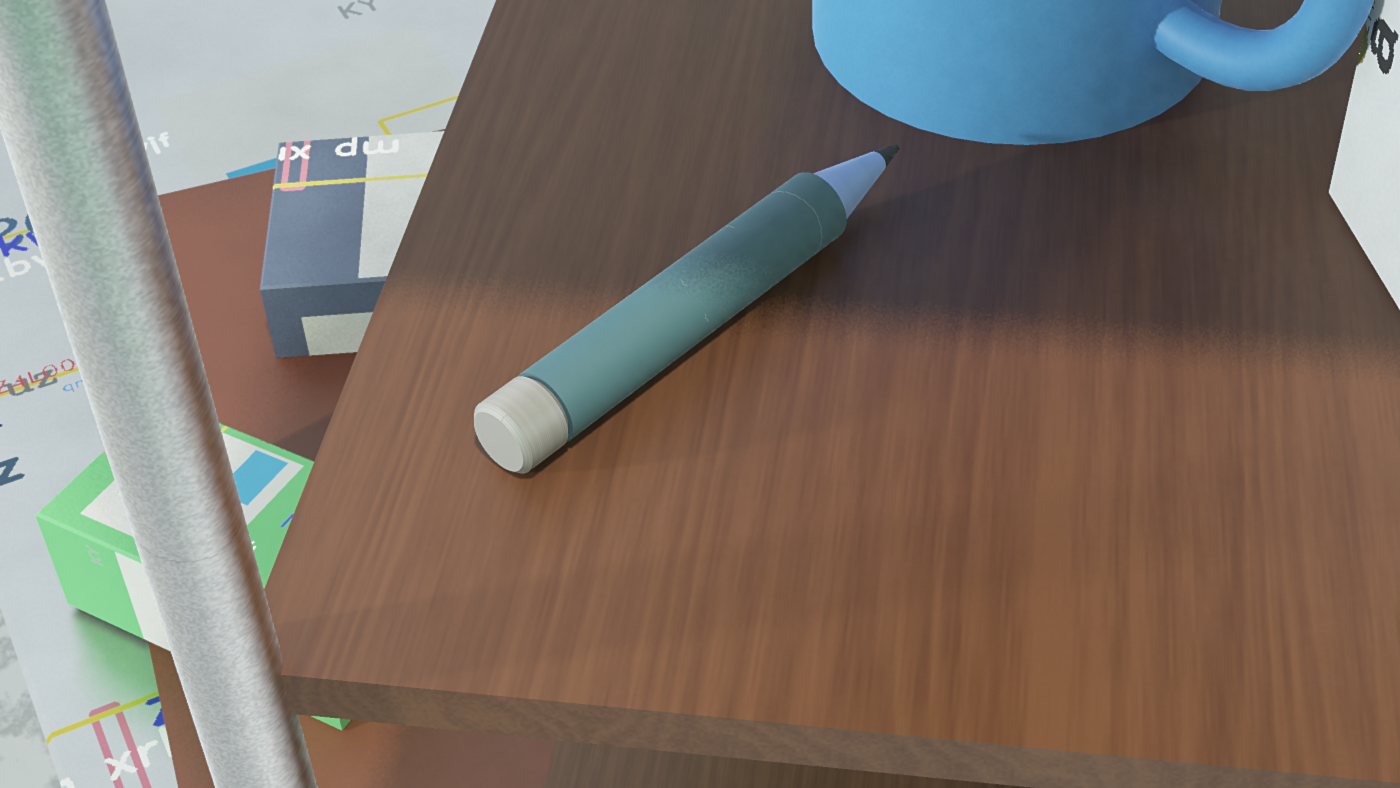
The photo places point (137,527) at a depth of 256 mm.
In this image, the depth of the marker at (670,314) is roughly 317 mm.
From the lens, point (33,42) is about 206 mm away.
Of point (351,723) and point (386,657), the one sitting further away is point (351,723).
